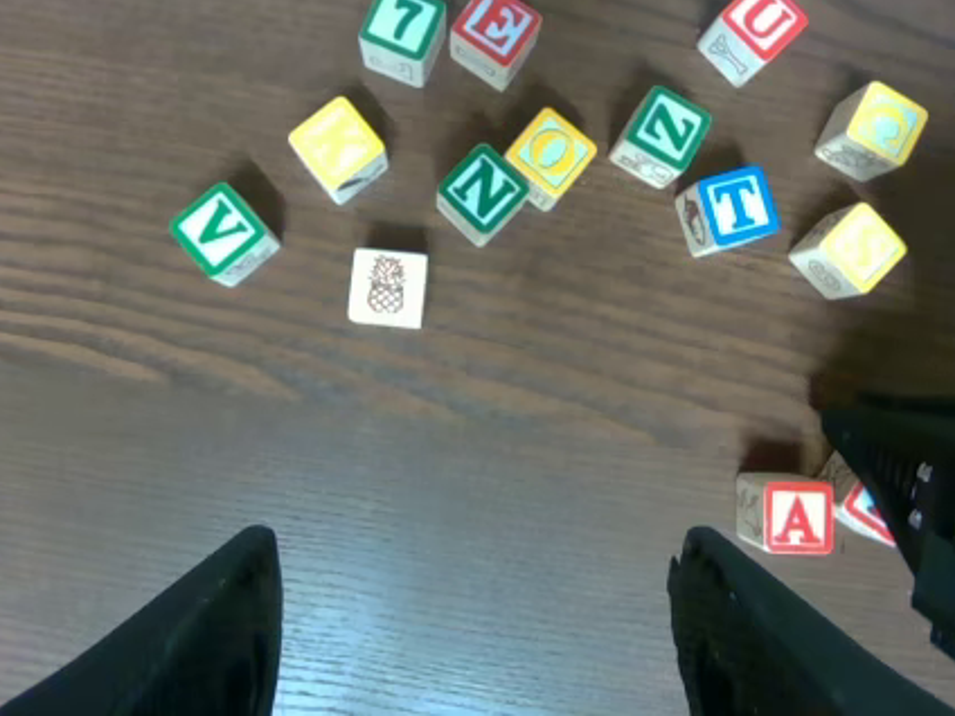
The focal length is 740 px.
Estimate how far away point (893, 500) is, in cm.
27.9
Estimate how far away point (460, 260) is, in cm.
33.7
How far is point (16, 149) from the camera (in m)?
0.330
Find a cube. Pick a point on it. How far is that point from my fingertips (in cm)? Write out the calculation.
Where the fingertips would meet: pixel (463, 570), depth ≈ 9.5 cm
Cube: pixel (760, 25), depth ≈ 32.2 cm
Forward = object depth - fingertip depth = 32.2 - 9.5 = 22.7 cm
Right of the fingertips ≈ 12.9 cm
Down from the fingertips ≈ -16.0 cm
Distance = sqrt(forward^2 + right^2 + down^2) = sqrt(22.7^2 + 12.9^2 + (-16.0)^2) = 30.6 cm
